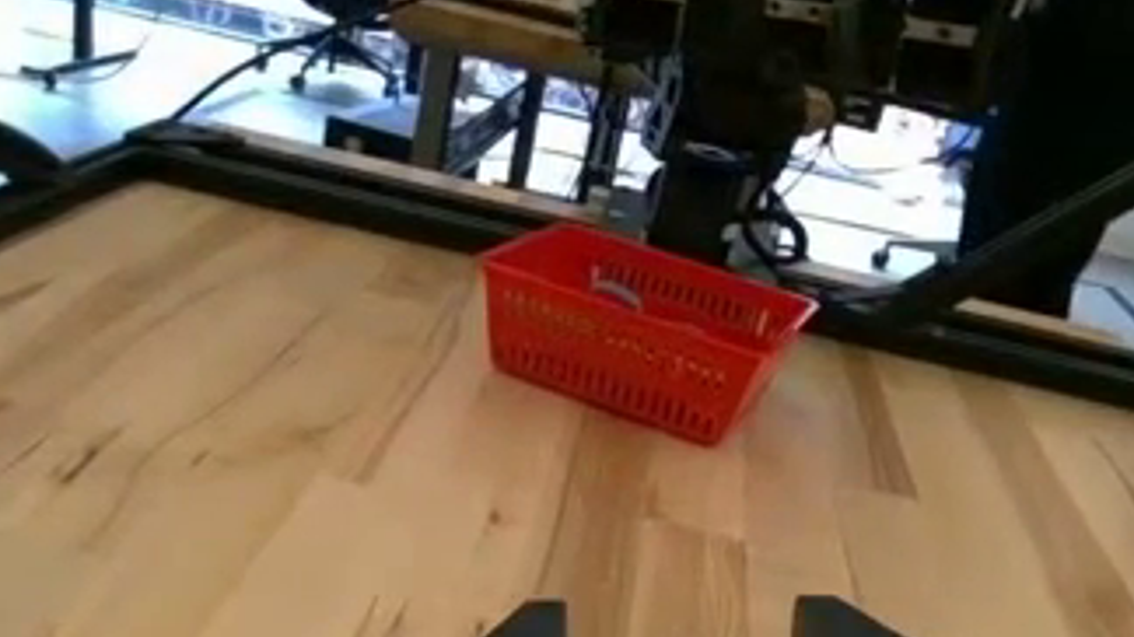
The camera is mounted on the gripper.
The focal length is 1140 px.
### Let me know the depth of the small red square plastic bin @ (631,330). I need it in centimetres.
53.4 centimetres

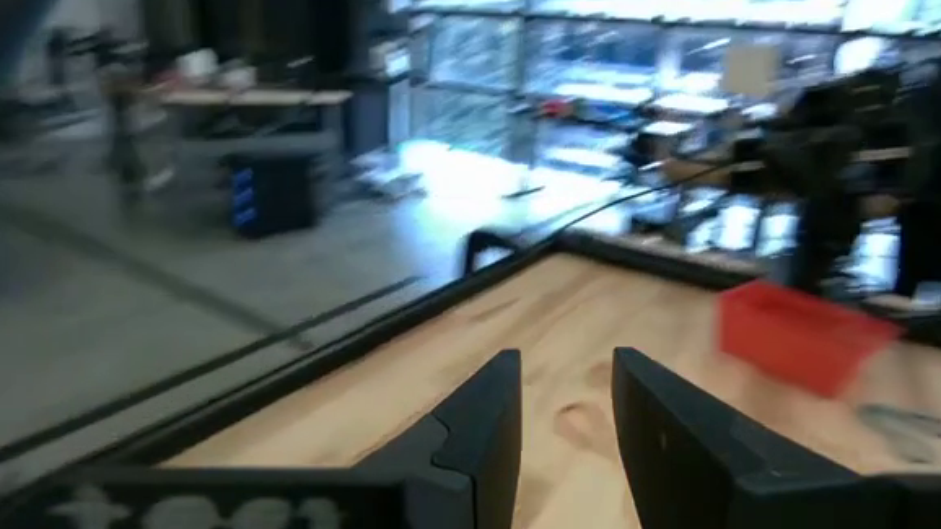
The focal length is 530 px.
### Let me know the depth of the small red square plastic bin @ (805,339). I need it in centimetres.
50.0 centimetres

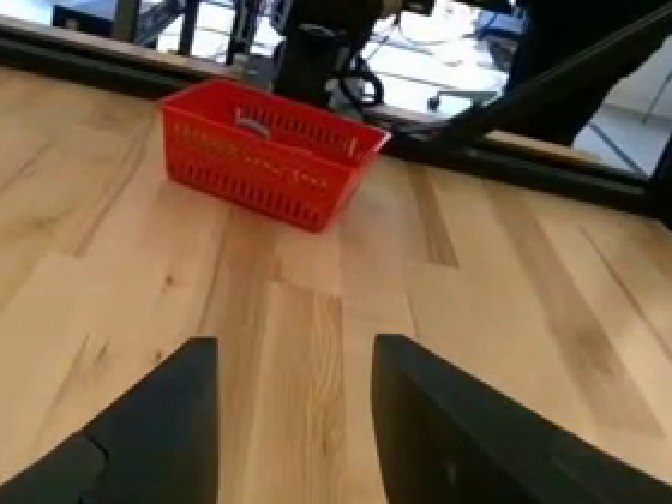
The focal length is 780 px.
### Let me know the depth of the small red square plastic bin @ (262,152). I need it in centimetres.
53.5 centimetres

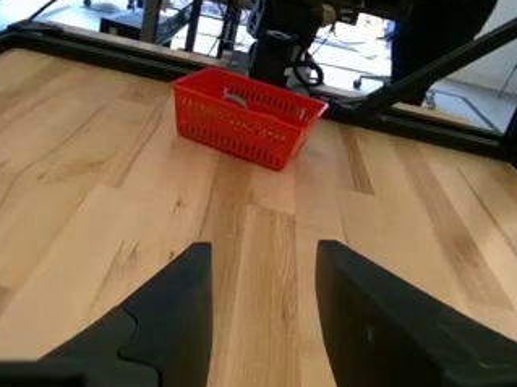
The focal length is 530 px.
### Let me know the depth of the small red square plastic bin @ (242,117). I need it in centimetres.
53.4 centimetres

